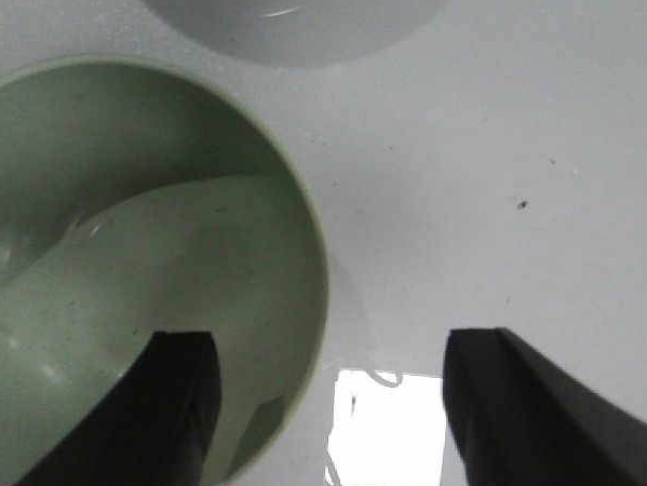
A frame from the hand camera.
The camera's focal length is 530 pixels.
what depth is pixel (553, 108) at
About 21.8 cm.
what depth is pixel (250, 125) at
About 16.0 cm.
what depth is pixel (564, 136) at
About 21.8 cm.
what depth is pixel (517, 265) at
About 21.7 cm.
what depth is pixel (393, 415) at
About 21.6 cm.
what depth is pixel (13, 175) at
About 19.0 cm.
